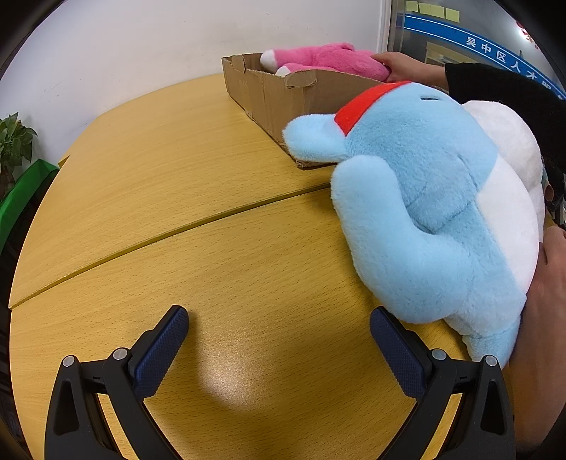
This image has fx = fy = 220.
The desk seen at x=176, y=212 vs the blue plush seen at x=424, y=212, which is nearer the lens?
blue plush
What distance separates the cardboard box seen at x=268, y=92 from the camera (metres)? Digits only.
0.18
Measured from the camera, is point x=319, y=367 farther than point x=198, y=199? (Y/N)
N
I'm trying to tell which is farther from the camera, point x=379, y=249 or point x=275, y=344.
point x=275, y=344
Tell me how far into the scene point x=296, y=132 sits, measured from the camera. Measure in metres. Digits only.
0.11
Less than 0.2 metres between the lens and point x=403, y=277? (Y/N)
Y
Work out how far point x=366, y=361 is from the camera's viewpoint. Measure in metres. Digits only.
0.10
